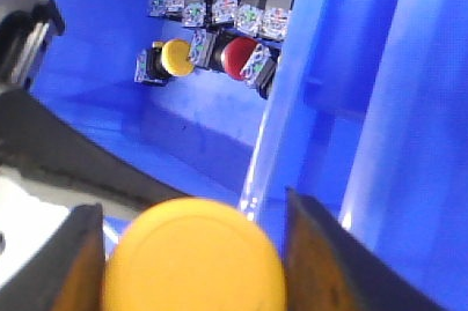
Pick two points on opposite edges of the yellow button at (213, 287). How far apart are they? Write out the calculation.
Real size ≈ 3.3 cm
Opposite edges: (103, 287), (284, 287)
Size in the image = 284 - 103 = 181 px
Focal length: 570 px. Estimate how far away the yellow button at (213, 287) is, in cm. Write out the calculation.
Depth = focal length · real size / size in the image = 570 · 3.3 / 181 = 10.4 cm
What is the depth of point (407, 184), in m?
0.163
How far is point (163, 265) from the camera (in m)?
0.104
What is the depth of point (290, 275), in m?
0.108
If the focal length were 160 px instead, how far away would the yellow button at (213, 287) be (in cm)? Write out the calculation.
Depth = focal length · real size / size in the image = 160 · 3.3 / 181 = 2.9 cm
